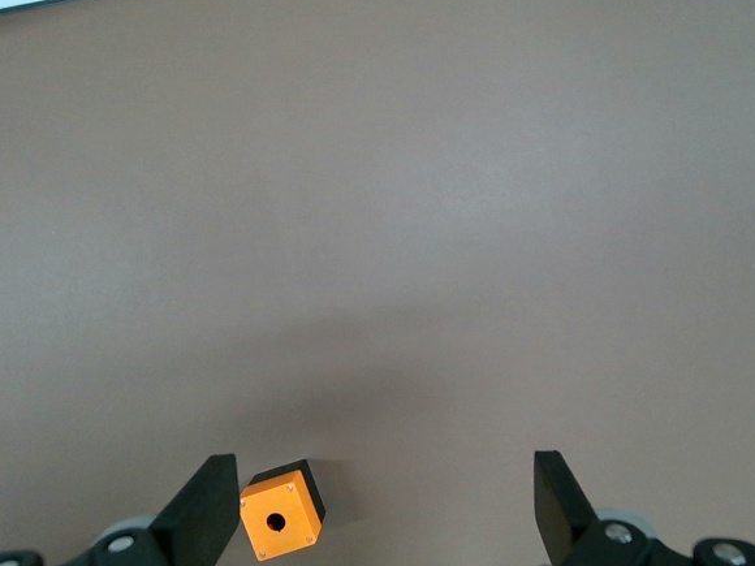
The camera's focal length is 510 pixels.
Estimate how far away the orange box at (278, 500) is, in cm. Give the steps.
Physical span: about 9.3 cm
Opposite edges: (269, 471), (295, 549)
Span in pixels = sqrt((295 - 269)^2 + (549 - 471)^2) = 82 px
Depth = focal length * physical span / span in pixels = 510 * 9.3 / 82 = 57.8 cm
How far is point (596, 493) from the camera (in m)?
0.63
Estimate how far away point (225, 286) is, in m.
0.61
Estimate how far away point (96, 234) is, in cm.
60.8
